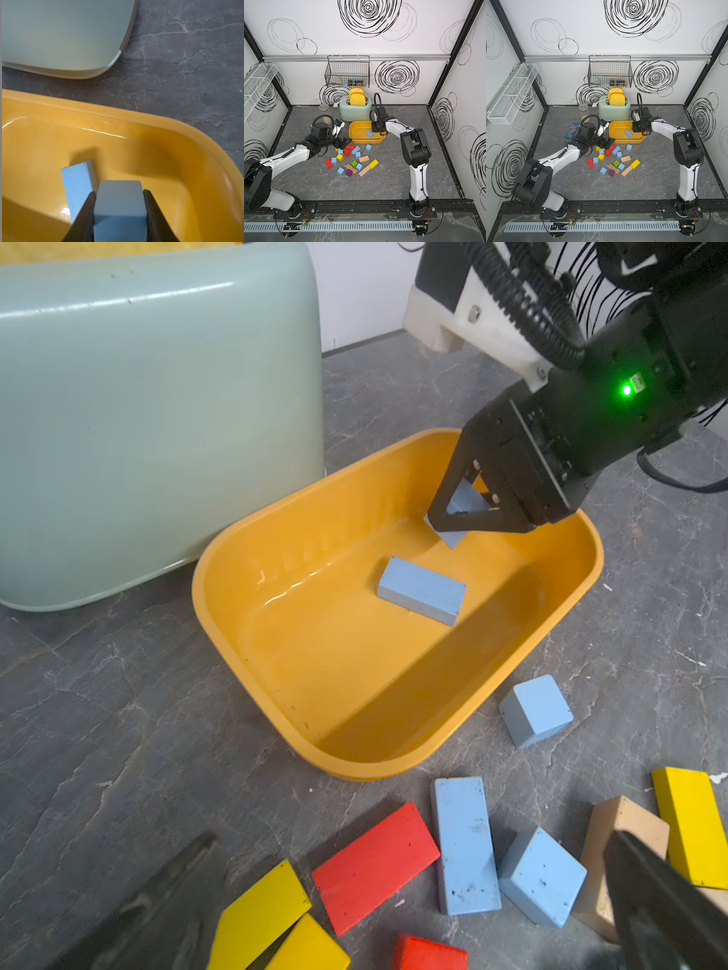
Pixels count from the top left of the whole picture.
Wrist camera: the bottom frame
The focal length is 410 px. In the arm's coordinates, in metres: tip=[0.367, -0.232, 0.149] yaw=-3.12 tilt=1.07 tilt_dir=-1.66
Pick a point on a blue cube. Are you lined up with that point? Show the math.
Blue cube: pixel (541, 875)
Where the gripper would land if it went straight down: (366, 871)
Gap right in the image ≈ 0.085 m
Gap up in the image ≈ -0.002 m
Image right, in the arm's axes = (cos(yaw), sin(yaw)) = (cos(-3.12), sin(-3.12)) = (-1.000, -0.022)
Image up, in the arm's axes = (-sin(yaw), cos(yaw)) = (0.022, -1.000)
Move = gap right × image right + gap up × image up = 0.085 × (-1.000, -0.022) + (-0.002) × (0.022, -1.000) = (-0.085, 0.000) m
New position = tip + move = (0.367, -0.232) + (-0.085, 0.000) = (0.282, -0.232) m
Distance to move = √((-0.085)² + 0.000²) = 0.085 m
Lined up (within 0.02 m)? 0.085 ≥ 0.02, so no
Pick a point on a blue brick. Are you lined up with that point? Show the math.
Blue brick: pixel (465, 843)
Where the gripper would land if it went straight down: (366, 871)
Gap right in the image ≈ 0.051 m
Gap up in the image ≈ 0.012 m
Image right, in the arm's axes = (cos(yaw), sin(yaw)) = (cos(-3.12), sin(-3.12)) = (-1.000, -0.022)
Image up, in the arm's axes = (-sin(yaw), cos(yaw)) = (0.022, -1.000)
Move = gap right × image right + gap up × image up = 0.051 × (-1.000, -0.022) + 0.012 × (0.022, -1.000) = (-0.051, -0.013) m
New position = tip + move = (0.367, -0.232) + (-0.051, -0.013) = (0.316, -0.245) m
Distance to move = √((-0.051)² + (-0.013)²) = 0.053 m
Lined up (within 0.02 m)? 0.053 ≥ 0.02, so no
